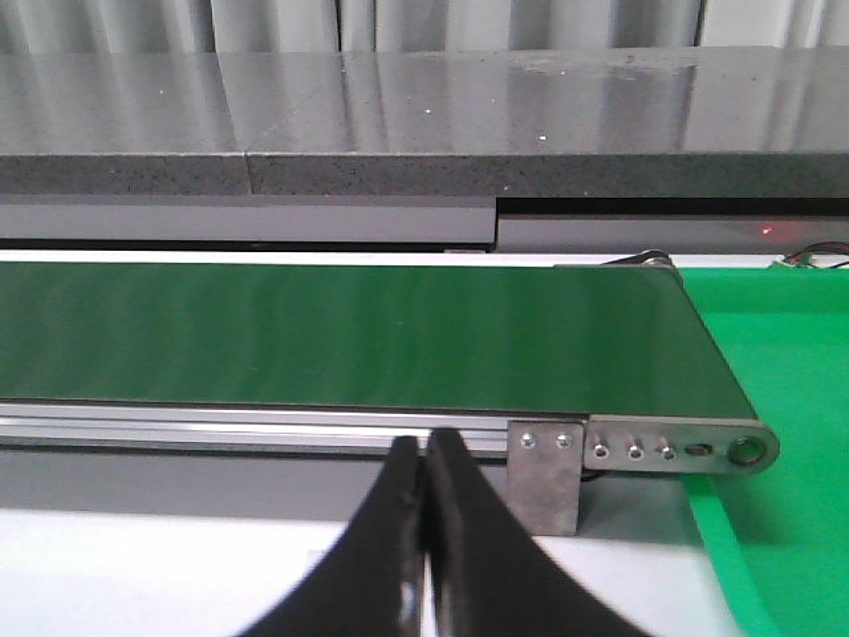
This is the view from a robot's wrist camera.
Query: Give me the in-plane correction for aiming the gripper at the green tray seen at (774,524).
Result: Go 0.164 m to the right and 0.135 m down.
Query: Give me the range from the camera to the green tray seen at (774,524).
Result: Maybe 0.310 m.
